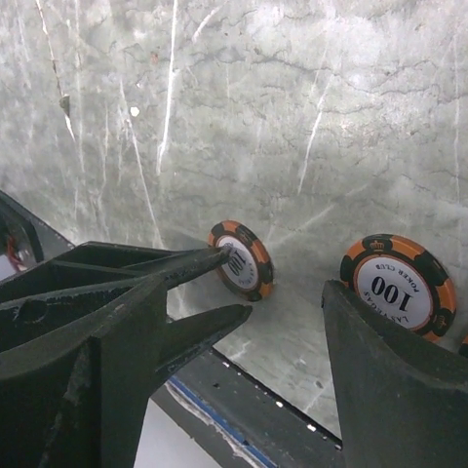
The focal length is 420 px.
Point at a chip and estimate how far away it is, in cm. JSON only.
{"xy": [393, 272], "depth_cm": 13.5}
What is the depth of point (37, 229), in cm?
42.6
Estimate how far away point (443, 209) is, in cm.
11.7
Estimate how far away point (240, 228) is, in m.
0.184
